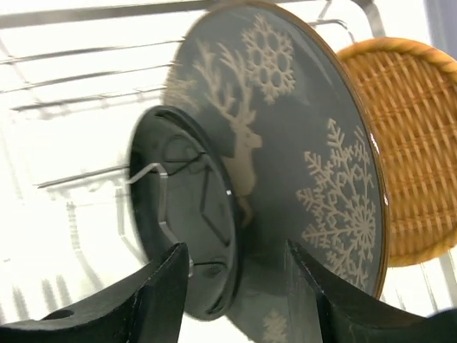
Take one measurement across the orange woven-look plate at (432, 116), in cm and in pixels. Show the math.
Real size ≈ 14.5 cm
Edges: (404, 39), (455, 244)
Apparent size = √((455 − 404)² + (244 − 39)²) = 211 px
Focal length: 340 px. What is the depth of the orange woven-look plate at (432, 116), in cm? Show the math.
Distance = focal length × real size / apparent size = 340 × 14.5 / 211 = 23.4 cm
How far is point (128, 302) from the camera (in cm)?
8.2
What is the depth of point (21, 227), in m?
0.276
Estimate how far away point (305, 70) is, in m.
0.156
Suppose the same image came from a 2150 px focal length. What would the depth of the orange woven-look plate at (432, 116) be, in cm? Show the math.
Distance = focal length × real size / apparent size = 2150 × 14.5 / 211 = 147.7 cm
